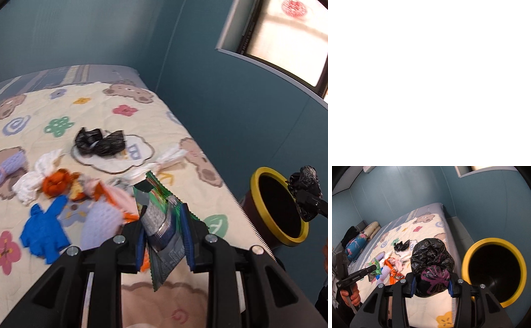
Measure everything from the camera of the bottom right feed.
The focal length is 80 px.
The range from the camera to the crumpled black plastic bag seen at column 431, row 260 is 9.2 centimetres.
Edge to edge, the crumpled black plastic bag seen at column 431, row 260 spans 5.7 centimetres.
The actual distance between the yellow-rimmed trash bin seen at column 493, row 240 and the crumpled black plastic bag seen at column 431, row 260 is close to 30.2 centimetres.
